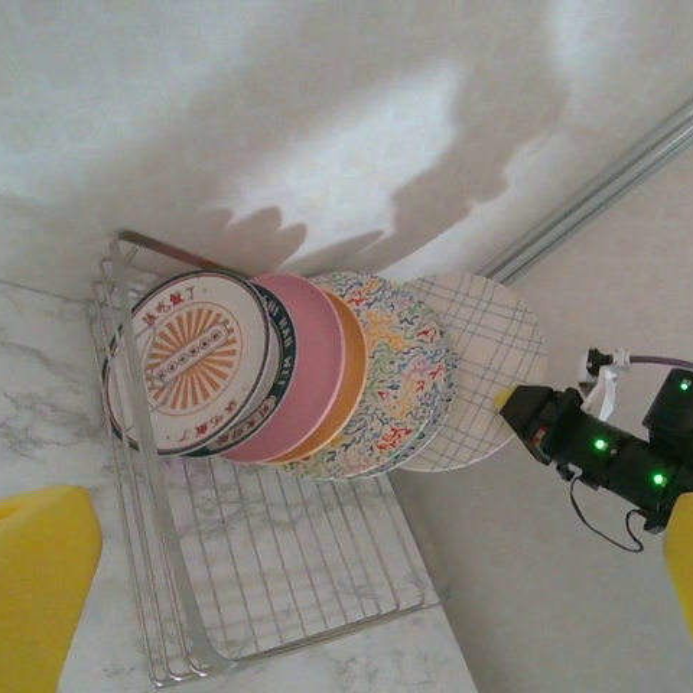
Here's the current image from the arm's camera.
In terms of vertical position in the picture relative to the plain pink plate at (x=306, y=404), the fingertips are further down.
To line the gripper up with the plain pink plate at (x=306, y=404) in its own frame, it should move 71 mm left and 230 mm down.
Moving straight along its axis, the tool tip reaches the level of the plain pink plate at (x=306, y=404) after 353 mm.
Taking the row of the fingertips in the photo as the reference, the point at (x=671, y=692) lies below it.
